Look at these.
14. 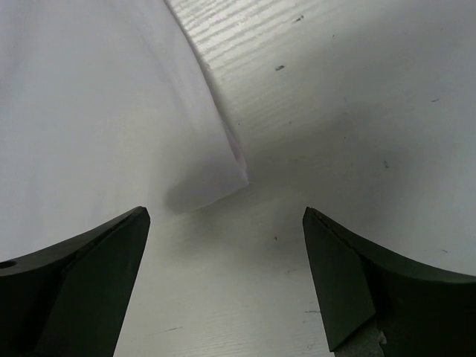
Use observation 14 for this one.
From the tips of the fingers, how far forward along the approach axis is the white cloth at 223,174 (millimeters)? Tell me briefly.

Roughly 28 millimetres ahead of the tips.

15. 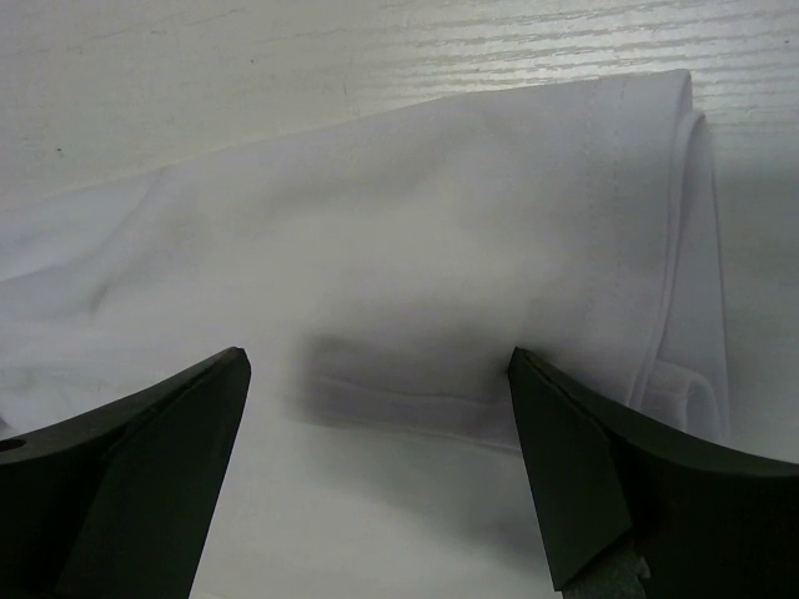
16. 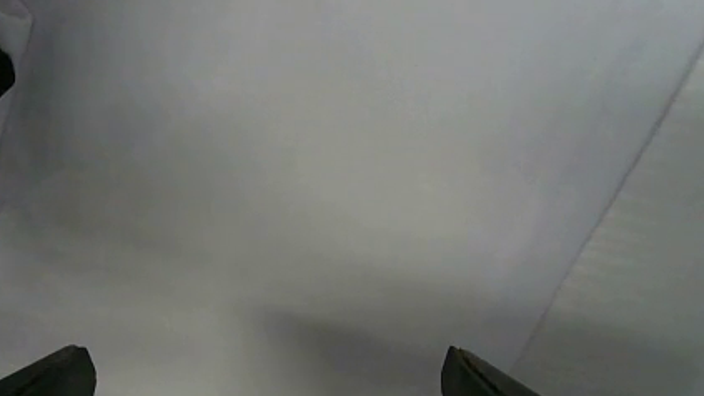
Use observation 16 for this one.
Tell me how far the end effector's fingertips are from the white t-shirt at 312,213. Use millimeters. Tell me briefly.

I estimate 63 millimetres.

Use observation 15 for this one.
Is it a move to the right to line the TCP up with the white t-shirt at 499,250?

Yes.

